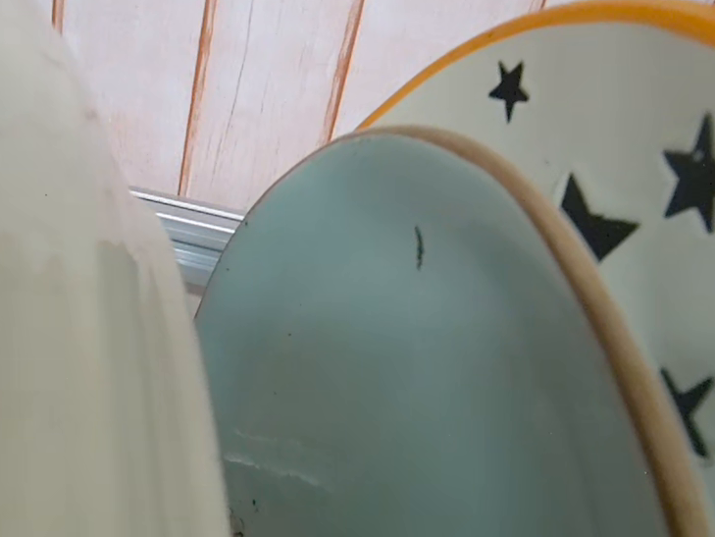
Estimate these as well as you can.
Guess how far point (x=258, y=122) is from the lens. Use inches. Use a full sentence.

Along the camera's viewing axis, point (x=258, y=122) is 13.6 in out.

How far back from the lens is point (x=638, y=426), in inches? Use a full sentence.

In this image, the depth of point (x=638, y=426) is roughly 3.0 in.

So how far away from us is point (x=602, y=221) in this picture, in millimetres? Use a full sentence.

Relative to the camera, point (x=602, y=221) sits at a depth of 128 mm.

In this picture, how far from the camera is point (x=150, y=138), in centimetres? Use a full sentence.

The estimated depth of point (x=150, y=138) from the camera is 34.4 cm.

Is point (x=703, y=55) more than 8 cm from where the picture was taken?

Yes

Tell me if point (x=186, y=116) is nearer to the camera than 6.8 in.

No

